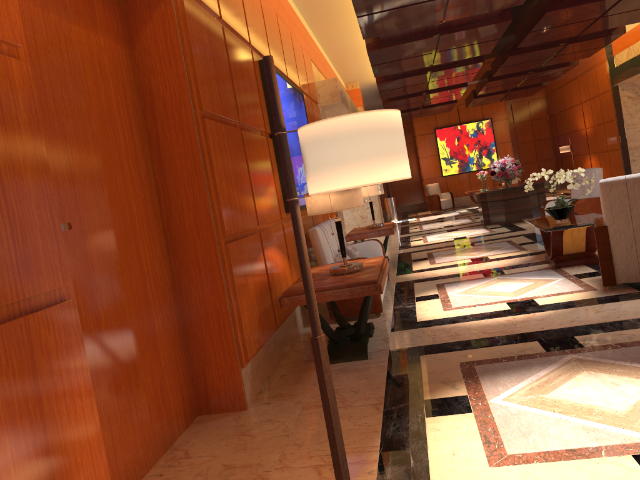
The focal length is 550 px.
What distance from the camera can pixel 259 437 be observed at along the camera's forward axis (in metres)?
3.02

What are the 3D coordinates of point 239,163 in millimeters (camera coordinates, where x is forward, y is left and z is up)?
(4008, 586, 394)

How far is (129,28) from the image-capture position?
3.41 m

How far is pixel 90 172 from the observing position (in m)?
2.77

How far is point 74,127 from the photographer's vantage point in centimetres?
269

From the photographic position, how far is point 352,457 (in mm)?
2600

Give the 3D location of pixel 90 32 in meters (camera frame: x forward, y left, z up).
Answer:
(2.99, 1.24, 1.00)

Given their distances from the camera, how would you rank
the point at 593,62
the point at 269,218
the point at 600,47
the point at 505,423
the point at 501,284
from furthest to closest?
the point at 593,62 → the point at 600,47 → the point at 501,284 → the point at 269,218 → the point at 505,423

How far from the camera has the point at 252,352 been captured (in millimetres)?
3603

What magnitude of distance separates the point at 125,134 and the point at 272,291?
173 centimetres

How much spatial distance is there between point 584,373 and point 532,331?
0.92 m

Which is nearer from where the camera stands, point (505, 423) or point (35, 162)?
point (35, 162)

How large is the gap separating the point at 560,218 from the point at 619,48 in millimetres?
10098

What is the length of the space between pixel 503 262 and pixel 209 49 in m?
4.82

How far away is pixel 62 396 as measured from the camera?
67.9 inches

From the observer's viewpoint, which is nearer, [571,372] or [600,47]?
[571,372]

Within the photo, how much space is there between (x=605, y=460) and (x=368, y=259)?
9.37 ft

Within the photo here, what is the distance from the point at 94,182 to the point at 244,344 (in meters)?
1.38

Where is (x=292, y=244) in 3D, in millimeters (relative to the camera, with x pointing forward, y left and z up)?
(5312, 261, -251)

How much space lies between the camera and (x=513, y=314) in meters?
4.55

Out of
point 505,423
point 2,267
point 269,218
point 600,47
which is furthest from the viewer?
point 600,47

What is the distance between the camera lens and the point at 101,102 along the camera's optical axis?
2983mm

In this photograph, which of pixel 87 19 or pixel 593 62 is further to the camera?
pixel 593 62
